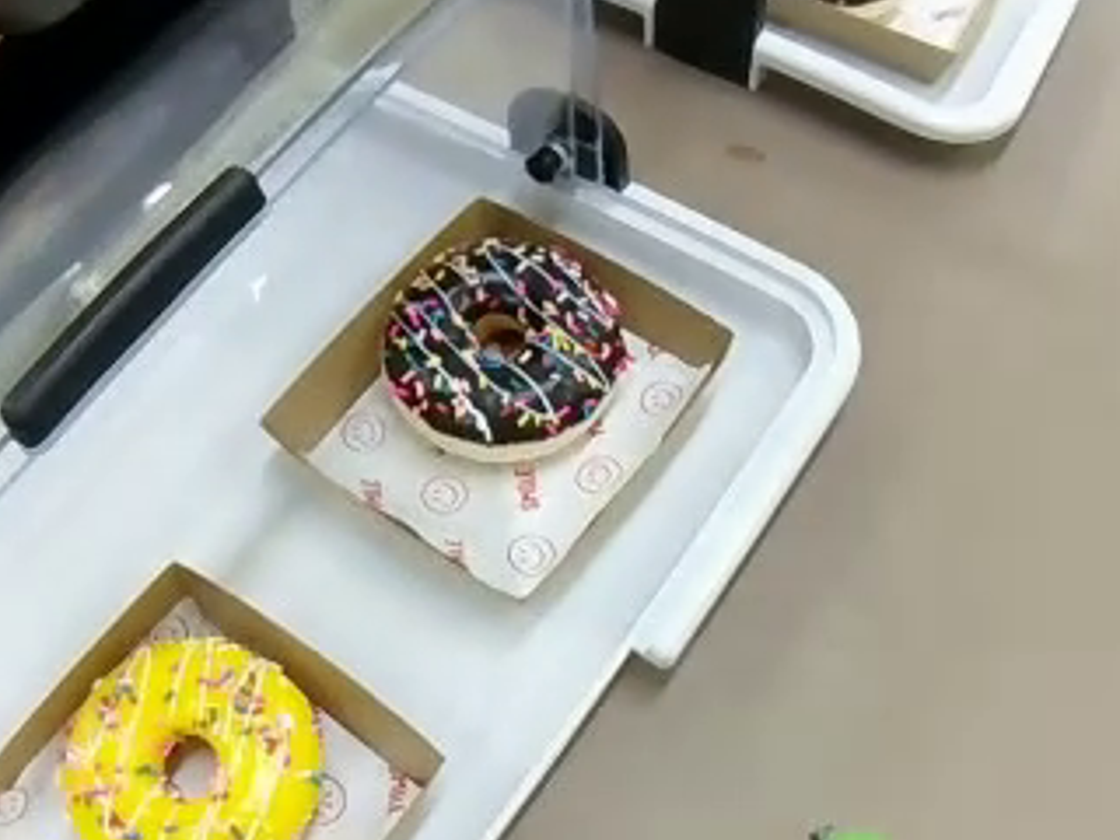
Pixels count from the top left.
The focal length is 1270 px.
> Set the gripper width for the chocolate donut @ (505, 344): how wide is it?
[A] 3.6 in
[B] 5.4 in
A
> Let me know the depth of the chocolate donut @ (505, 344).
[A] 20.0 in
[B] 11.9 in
A
